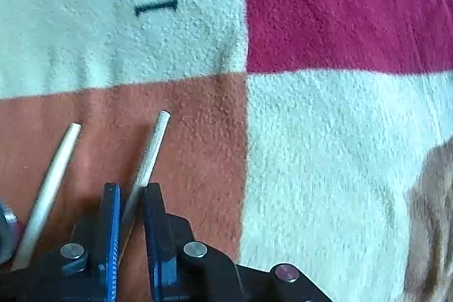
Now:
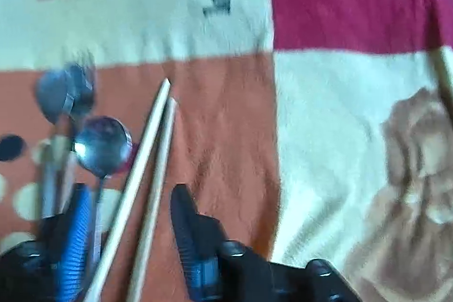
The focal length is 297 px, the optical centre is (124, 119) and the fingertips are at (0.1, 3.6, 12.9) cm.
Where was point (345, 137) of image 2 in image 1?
[353, 222]
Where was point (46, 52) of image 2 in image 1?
out of view
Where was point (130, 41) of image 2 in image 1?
[33, 62]
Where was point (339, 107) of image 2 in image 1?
[348, 169]
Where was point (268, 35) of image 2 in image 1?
[238, 46]
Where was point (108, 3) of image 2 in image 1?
[11, 7]
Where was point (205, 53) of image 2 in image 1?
[136, 79]
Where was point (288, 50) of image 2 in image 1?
[271, 71]
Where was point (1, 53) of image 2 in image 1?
out of view
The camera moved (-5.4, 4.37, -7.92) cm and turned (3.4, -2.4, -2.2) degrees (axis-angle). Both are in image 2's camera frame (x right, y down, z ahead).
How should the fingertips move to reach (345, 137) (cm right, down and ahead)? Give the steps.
Same point in image 1: (353, 222)
Lens distortion: too large to triangulate
Depth ≈ 17.1 cm
Right of the camera ≈ 16.0 cm
Down from the camera ≈ 1.3 cm
From the fingertips = (right, down, depth) − fingertips = (16.0, 1.3, 17.1) − (0.1, 3.6, 12.9) = (15.9, -2.3, 4.2) cm
Between the fingers? no
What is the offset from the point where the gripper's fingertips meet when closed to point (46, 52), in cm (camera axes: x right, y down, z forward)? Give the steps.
Same point in image 1: out of view, so can't triangulate
Depth ≈ 29.5 cm
Right of the camera ≈ -8.2 cm
Down from the camera ≈ -7.0 cm
From the fingertips = (right, down, depth) − fingertips = (-8.2, -7.0, 29.5) − (0.1, 3.6, 12.9) = (-8.3, -10.6, 16.6) cm
Between the fingers? no
